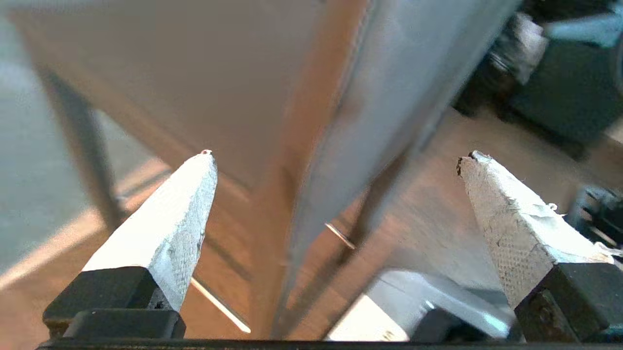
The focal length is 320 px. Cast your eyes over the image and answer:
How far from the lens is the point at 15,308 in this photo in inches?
24.87

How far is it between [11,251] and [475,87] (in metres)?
1.669

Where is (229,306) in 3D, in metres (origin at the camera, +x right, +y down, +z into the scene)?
(-0.202, 0.300, 0.746)

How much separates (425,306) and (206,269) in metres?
0.522

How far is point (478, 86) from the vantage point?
1.396 meters

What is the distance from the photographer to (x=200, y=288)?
75.6cm

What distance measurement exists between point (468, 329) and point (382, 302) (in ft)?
0.523

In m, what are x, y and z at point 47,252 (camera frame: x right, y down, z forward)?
(-0.617, 0.168, 0.717)

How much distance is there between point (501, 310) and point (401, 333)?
8.65 inches

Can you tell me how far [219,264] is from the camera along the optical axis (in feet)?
2.649

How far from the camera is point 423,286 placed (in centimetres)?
59.8

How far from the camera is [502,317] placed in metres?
0.592

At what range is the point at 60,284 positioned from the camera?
681 millimetres

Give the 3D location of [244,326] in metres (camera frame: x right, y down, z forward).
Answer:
(-0.161, 0.341, 0.728)

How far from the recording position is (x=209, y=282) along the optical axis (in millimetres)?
771

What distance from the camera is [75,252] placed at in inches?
28.86
